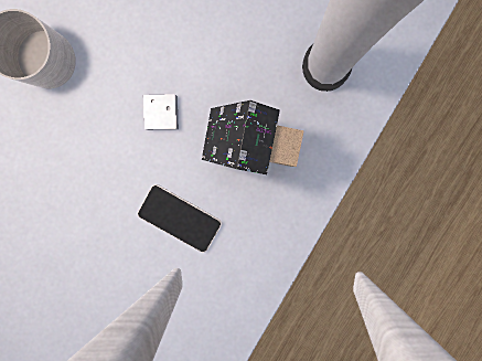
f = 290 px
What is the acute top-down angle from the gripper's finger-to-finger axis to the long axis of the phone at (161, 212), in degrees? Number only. 29
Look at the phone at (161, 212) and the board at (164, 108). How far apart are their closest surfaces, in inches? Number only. 4.1
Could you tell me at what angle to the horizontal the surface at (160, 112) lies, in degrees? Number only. 2
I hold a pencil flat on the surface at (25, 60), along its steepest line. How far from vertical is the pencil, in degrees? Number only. 90
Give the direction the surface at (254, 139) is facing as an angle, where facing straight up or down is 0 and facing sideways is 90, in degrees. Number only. 31
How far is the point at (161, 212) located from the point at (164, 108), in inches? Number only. 7.7
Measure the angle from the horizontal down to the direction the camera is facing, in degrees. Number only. 84
